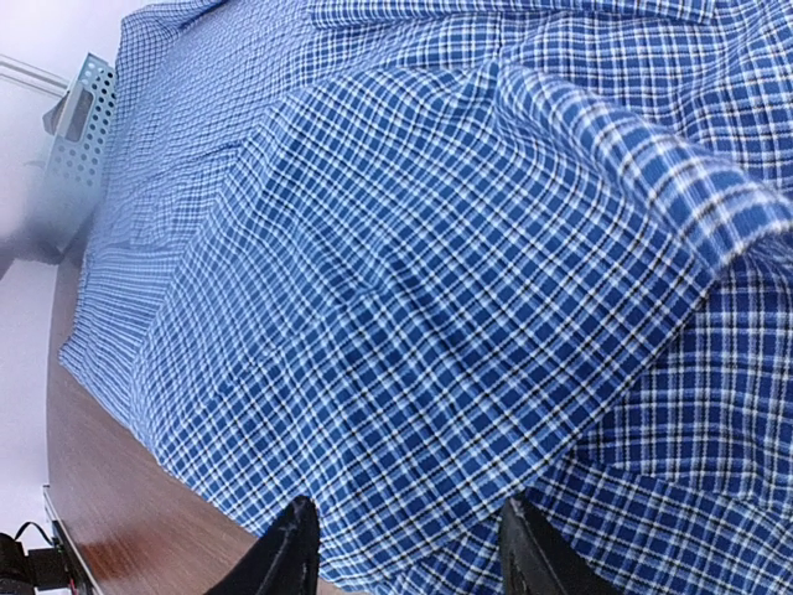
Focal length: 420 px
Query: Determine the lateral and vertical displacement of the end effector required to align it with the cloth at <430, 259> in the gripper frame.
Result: Move 0.006 meters to the right and 0.050 meters up.
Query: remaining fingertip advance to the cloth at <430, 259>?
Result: About 0.047 meters, forward only.
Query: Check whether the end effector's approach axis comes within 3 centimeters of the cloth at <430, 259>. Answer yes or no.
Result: No.
